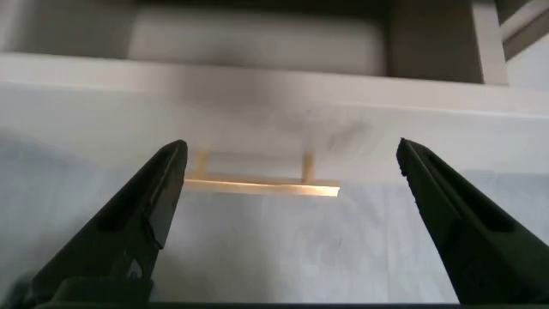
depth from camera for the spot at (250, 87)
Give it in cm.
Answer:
15.8 cm
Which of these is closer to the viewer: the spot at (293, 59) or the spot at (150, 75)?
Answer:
the spot at (150, 75)
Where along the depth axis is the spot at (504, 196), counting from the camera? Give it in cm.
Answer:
65.0 cm
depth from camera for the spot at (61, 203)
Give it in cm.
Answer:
68.5 cm
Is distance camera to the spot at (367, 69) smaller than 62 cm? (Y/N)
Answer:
Y
